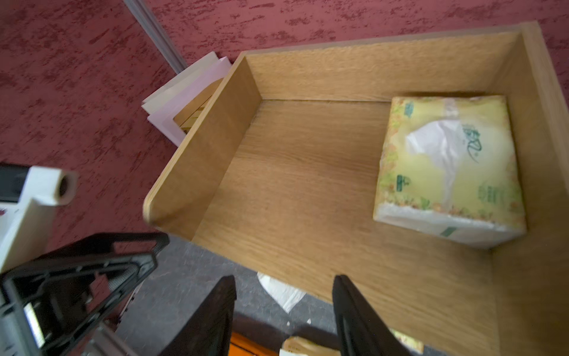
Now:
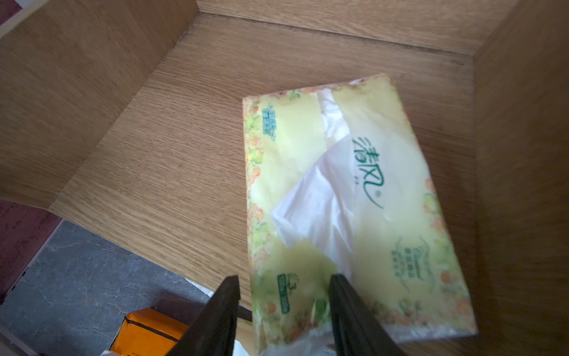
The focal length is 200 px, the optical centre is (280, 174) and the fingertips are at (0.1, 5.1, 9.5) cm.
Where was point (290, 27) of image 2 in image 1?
[328, 101]
